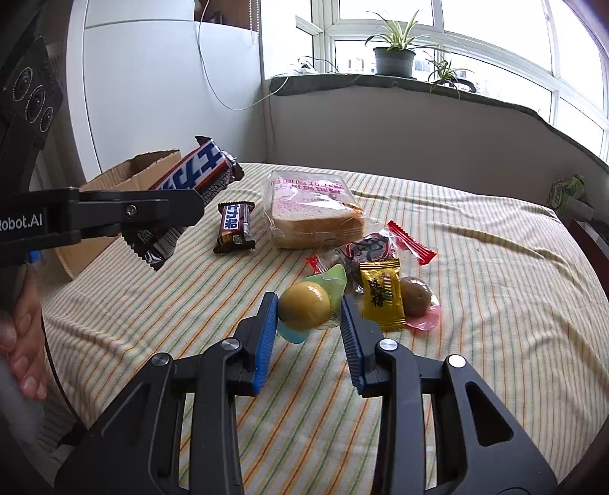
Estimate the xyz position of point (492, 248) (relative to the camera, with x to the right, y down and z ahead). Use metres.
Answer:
(0.198, 0.008, 0.190)

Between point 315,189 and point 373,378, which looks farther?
point 315,189

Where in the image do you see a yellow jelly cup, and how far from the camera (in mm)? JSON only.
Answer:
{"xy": [306, 310], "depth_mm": 108}

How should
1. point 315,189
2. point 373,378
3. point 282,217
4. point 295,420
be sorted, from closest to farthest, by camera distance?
point 373,378, point 295,420, point 282,217, point 315,189

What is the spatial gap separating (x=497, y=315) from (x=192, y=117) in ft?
2.196

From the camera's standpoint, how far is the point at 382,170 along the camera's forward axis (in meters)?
0.709

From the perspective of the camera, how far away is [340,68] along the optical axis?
1175 mm

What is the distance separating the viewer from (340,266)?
0.130 metres

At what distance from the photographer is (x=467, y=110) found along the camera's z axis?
19.16 inches

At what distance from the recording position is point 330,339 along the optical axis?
0.131 metres

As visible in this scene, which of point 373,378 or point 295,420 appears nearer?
point 373,378

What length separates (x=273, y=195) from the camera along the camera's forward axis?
21.2cm

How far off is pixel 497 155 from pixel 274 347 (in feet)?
2.609

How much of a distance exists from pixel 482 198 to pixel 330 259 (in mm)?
274

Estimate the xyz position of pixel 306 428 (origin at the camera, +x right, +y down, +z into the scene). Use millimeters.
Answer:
(0, 92, 88)

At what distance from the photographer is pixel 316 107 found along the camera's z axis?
676 mm

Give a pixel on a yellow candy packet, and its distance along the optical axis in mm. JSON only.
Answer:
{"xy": [381, 297], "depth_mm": 136}

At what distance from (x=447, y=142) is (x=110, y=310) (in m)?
0.813

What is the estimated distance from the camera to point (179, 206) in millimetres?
99

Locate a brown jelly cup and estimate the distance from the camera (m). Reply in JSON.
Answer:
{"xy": [417, 297], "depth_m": 0.136}
